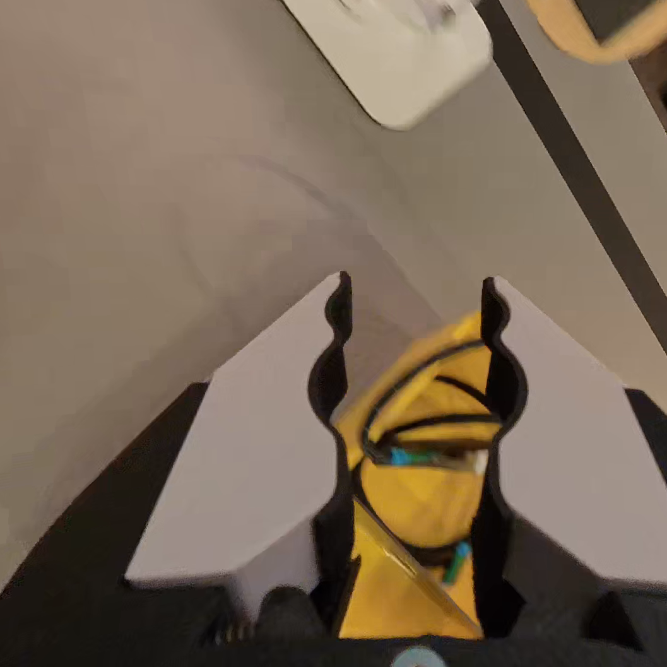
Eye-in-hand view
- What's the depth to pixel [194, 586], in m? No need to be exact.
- Around 0.07 m
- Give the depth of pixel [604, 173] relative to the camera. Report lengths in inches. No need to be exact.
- Around 20 in
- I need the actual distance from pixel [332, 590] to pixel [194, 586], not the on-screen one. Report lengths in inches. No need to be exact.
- Around 12 in
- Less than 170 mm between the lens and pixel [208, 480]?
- Yep
